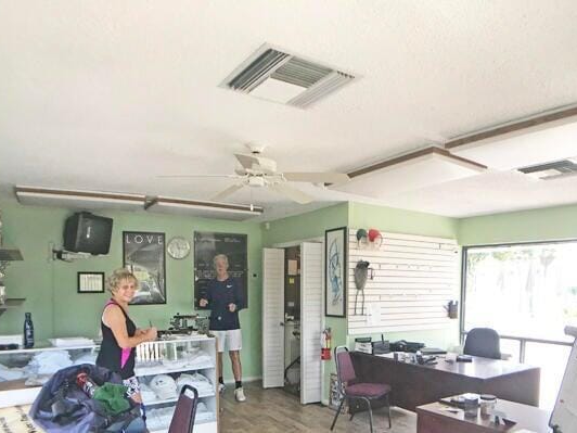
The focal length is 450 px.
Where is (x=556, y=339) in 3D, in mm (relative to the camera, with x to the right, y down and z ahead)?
(3411, 1557, 5630)

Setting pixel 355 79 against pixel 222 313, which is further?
pixel 222 313

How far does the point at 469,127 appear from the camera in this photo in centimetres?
291

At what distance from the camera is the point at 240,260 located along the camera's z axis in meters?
7.13

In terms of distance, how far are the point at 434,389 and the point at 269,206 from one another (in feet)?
9.78

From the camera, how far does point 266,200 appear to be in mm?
5609

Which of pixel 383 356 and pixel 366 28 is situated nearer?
pixel 366 28

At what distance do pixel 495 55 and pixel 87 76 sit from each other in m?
1.92

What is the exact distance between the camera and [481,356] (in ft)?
16.8

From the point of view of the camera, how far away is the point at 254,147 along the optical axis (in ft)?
11.0

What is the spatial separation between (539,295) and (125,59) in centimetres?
596

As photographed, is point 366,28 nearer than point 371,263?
Yes

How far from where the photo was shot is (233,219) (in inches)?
268

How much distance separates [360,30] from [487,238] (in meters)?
5.45

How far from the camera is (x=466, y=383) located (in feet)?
13.8

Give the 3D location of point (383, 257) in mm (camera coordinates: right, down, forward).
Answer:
(1233, 535, 5820)

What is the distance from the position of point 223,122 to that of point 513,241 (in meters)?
4.88

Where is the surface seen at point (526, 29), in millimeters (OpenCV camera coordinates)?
(933, -731, 1740)

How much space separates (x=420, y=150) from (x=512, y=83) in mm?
1171

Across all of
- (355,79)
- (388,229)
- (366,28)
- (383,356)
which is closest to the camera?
(366,28)

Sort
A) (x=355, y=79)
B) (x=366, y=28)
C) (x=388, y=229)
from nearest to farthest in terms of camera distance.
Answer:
1. (x=366, y=28)
2. (x=355, y=79)
3. (x=388, y=229)

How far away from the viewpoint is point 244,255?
7.19 meters

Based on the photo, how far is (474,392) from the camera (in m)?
4.14
